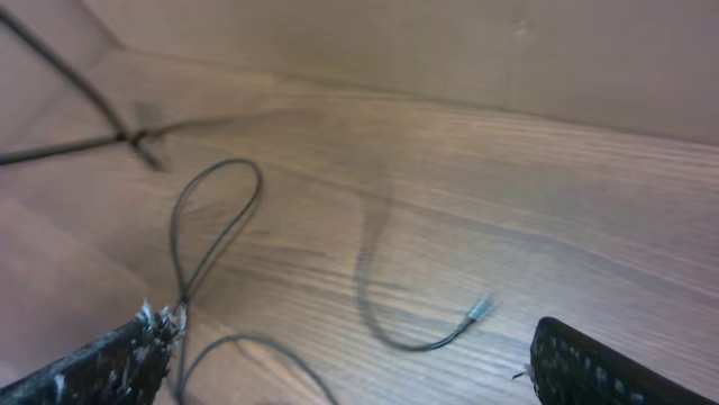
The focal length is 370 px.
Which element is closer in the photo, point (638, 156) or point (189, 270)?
point (638, 156)

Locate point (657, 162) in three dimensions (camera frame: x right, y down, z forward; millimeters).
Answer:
(315, -40, 377)

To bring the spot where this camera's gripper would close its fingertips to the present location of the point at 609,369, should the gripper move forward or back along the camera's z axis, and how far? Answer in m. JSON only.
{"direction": "back", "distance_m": 0.028}

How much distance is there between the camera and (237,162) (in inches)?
21.17

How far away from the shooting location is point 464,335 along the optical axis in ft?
1.123

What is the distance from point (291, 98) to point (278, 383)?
40.8 cm

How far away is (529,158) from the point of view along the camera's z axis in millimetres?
418

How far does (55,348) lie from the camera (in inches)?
17.85

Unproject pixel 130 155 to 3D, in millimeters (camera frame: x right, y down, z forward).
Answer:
(-381, -76, 612)

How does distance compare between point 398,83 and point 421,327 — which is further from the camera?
point 398,83

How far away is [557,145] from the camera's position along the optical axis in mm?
417

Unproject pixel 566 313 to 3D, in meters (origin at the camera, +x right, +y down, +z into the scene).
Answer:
(0.192, 0.103, 0.330)

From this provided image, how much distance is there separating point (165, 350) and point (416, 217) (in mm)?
350

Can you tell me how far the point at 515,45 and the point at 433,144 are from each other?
14.1 cm

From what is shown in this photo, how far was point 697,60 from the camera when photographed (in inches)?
12.54

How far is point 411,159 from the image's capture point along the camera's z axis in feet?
1.509

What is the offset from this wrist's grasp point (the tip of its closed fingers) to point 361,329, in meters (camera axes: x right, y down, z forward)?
(0.005, 0.095, 0.275)

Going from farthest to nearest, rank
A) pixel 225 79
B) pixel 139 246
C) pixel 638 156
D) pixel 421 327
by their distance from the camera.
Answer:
1. pixel 225 79
2. pixel 139 246
3. pixel 638 156
4. pixel 421 327

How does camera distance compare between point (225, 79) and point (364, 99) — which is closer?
point (364, 99)

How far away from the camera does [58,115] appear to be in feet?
2.445

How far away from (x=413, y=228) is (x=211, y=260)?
0.256 metres

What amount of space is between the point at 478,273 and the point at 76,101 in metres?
0.852

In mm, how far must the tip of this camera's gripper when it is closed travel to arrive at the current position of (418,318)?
285

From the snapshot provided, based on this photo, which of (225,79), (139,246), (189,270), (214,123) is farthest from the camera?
(225,79)

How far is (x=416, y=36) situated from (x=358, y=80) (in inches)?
5.13

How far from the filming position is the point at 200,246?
47.6 centimetres

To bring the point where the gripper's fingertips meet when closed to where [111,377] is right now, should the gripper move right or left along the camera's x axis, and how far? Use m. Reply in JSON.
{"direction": "left", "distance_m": 0.047}
